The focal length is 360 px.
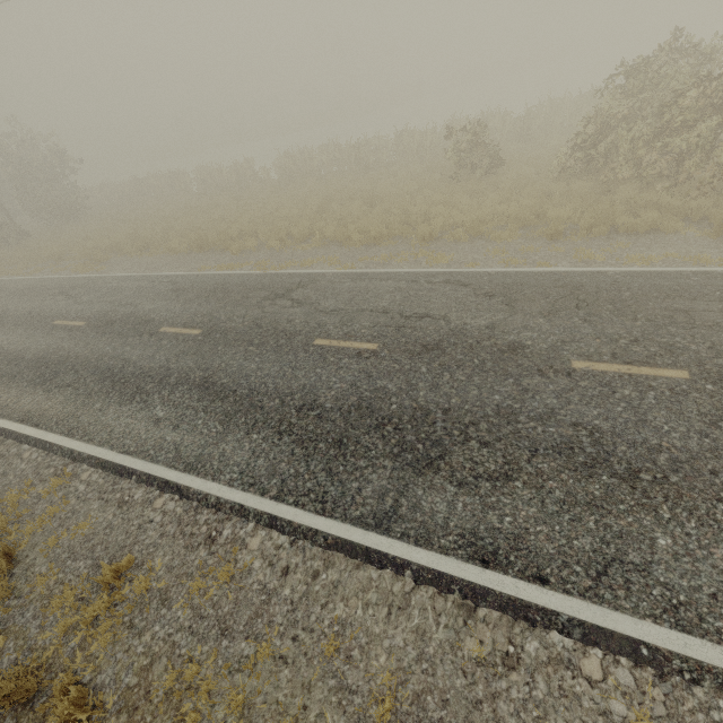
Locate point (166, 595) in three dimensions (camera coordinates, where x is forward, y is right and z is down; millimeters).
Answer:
(4656, -2510, 3019)

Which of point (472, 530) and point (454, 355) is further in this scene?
point (454, 355)

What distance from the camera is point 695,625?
333 centimetres

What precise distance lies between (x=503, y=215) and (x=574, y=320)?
6985 mm

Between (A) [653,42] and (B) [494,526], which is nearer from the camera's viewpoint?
(B) [494,526]

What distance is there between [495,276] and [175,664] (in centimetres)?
906

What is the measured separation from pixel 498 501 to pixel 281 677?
3080 millimetres

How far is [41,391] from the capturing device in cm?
885

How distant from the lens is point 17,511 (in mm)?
6098

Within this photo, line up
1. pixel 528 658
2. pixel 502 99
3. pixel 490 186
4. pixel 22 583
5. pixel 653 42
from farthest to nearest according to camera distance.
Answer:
pixel 653 42 → pixel 502 99 → pixel 490 186 → pixel 22 583 → pixel 528 658

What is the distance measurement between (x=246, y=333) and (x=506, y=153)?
16922mm

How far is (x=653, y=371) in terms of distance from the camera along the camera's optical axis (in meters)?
5.52

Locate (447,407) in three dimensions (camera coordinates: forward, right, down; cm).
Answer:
(580, 139, 73)

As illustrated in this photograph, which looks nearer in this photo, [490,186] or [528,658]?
[528,658]

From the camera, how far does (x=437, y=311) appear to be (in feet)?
26.3

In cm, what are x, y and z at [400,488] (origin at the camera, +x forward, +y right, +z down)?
(494, 53, 174)

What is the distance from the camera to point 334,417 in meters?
6.16

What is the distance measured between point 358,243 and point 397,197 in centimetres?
513

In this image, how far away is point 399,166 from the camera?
1991 cm

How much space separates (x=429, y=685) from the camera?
11.5 ft

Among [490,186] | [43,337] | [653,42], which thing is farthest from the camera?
[653,42]

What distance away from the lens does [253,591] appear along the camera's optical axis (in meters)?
4.49
